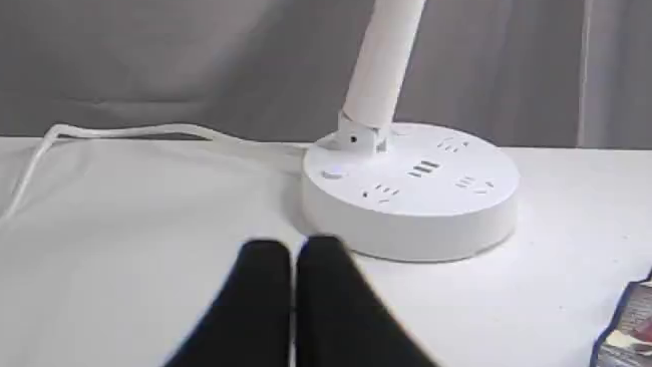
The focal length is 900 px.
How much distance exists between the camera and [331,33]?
1.419 metres

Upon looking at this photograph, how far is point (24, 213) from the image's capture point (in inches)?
24.07

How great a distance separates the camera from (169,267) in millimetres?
556

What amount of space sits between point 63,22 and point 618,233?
1.099 metres

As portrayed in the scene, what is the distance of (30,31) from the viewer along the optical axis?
1465 mm

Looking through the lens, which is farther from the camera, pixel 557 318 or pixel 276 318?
pixel 557 318

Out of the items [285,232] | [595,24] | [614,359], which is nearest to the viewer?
[614,359]

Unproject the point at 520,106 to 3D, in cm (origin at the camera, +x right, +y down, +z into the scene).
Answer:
(30.9, -12.3, 145.4)

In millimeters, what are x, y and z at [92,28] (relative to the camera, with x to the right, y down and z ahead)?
(-385, -255, 1461)

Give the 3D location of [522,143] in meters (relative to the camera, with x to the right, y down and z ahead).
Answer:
(0.313, -0.065, 1.467)

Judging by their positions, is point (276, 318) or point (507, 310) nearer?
point (276, 318)

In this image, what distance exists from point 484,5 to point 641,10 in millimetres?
240

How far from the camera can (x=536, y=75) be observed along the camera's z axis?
1.435 metres

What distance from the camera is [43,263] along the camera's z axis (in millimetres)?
558

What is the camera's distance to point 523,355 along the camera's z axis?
487mm

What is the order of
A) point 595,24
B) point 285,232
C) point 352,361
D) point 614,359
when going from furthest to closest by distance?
point 595,24, point 285,232, point 614,359, point 352,361

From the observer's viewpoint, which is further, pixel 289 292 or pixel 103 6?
pixel 103 6

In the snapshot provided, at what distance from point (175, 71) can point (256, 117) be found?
156 mm

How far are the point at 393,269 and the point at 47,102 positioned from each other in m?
1.102

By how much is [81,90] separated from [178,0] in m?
0.233

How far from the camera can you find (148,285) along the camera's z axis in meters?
0.538

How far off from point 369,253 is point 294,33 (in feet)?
2.985

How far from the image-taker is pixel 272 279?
103mm
